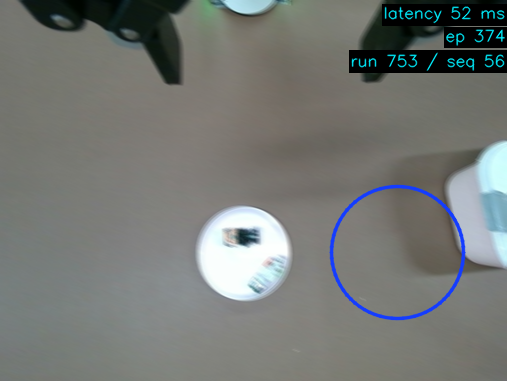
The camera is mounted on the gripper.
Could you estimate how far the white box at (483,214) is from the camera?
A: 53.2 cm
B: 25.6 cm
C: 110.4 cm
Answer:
A
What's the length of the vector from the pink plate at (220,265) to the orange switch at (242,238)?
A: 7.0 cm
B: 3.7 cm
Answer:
A
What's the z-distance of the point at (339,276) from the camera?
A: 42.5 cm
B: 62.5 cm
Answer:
B
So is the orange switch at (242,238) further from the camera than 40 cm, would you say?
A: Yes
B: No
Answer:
A
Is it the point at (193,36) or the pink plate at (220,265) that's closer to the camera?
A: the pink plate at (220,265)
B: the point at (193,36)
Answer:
A
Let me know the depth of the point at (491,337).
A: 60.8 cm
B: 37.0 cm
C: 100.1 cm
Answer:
A
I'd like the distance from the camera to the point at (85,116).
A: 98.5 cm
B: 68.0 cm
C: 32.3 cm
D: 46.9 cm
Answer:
B
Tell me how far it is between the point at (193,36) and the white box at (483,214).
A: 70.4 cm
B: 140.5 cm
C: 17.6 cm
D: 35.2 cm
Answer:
A
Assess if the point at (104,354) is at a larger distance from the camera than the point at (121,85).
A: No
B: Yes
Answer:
A
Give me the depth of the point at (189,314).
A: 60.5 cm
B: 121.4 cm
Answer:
A
